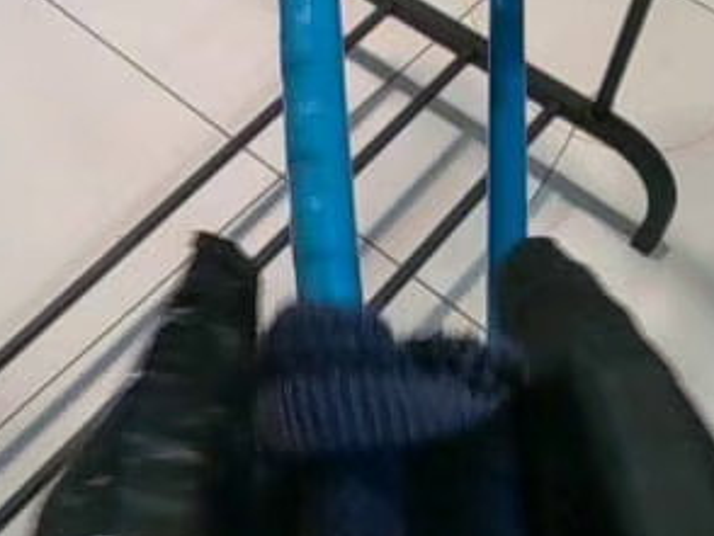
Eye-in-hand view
Operator: What's the range from the camera to the surface at [707, 23]?
Robot: Approximately 121 cm.
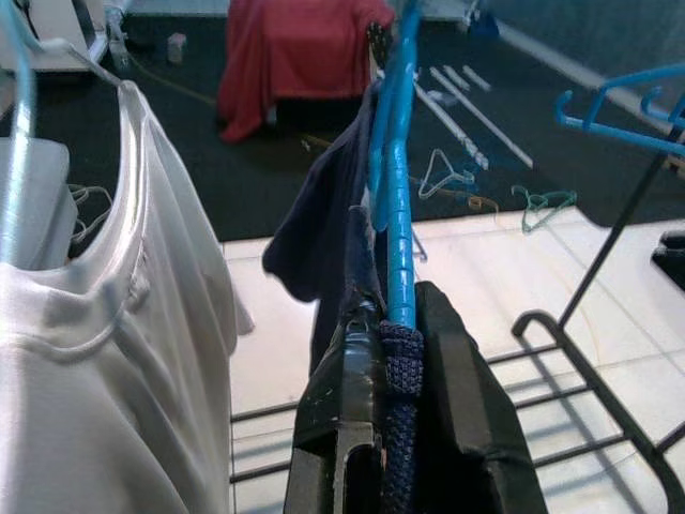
Operator: What's the range from the camera to the surface at [579, 405]?
Robot: Approximately 95 cm.
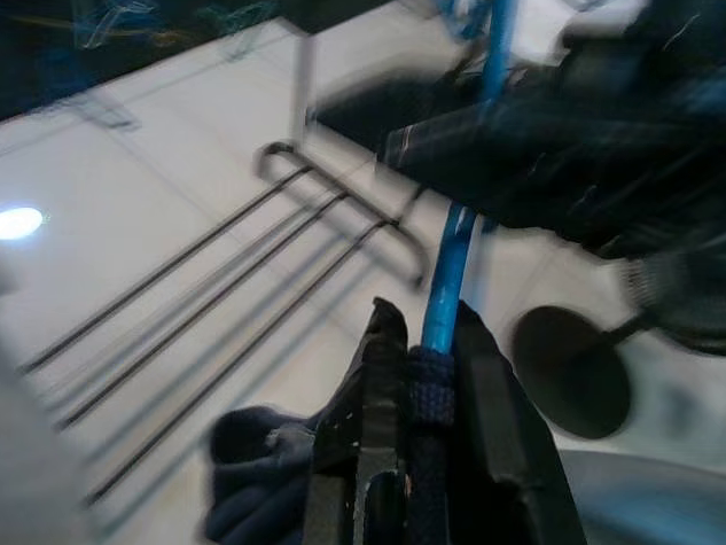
Operator: What's the range from the camera to the surface at [311, 528]?
Robot: Approximately 6 cm.
